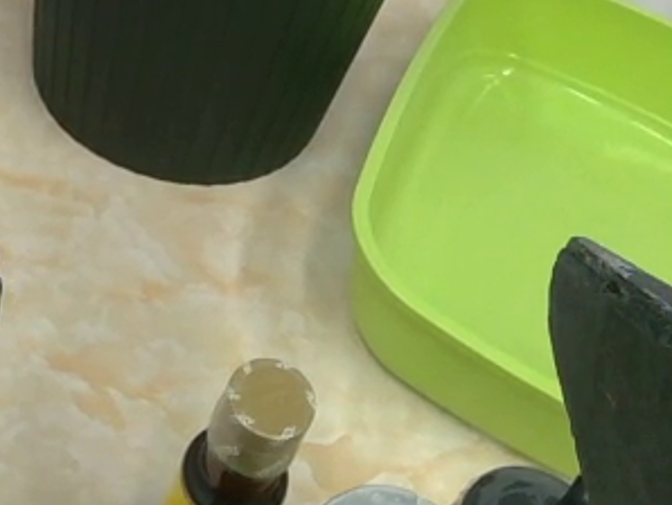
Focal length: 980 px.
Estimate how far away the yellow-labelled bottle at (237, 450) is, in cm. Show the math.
True size ≈ 3.1 cm
Opposite edges: (198, 433), (287, 472)
Size in the image = √((287 - 198)² + (472 - 433)²) = 97 px
Depth = focal length × true size / size in the image = 980 × 3.1 / 97 = 31.3 cm
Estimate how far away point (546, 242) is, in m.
0.598
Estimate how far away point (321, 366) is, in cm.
49.4
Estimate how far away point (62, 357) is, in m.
0.459
